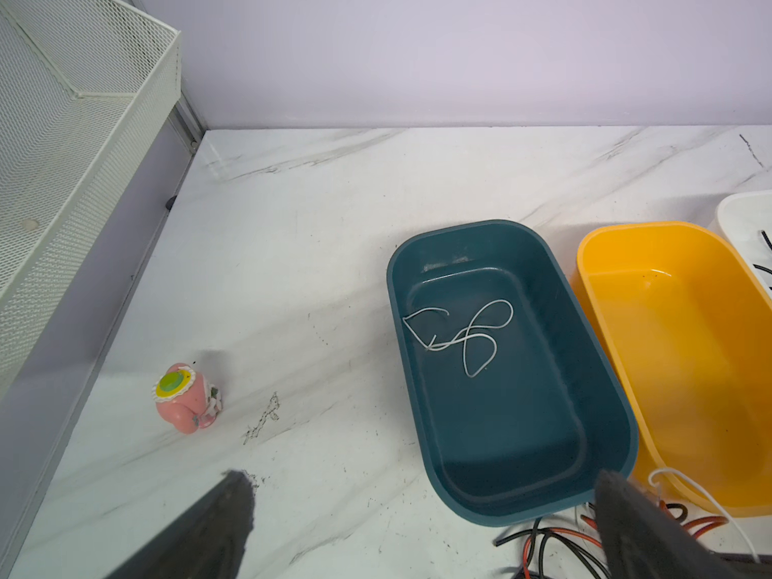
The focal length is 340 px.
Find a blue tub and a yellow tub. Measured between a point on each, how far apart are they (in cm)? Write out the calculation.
Blue tub: pixel (522, 431), depth ≈ 31.3 cm
Yellow tub: pixel (742, 418), depth ≈ 32.1 cm
Difference across the image ≈ 20.9 cm
Depth difference = 32.1 - 31.3 = 0.8 cm
Distance = √(difference across the image² + depth difference²) = √(20.9² + 0.8²) = 20.9 cm
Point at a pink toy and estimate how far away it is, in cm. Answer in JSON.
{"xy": [187, 397], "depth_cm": 28.0}
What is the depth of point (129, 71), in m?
0.318
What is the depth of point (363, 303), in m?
0.381
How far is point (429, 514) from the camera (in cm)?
28.5
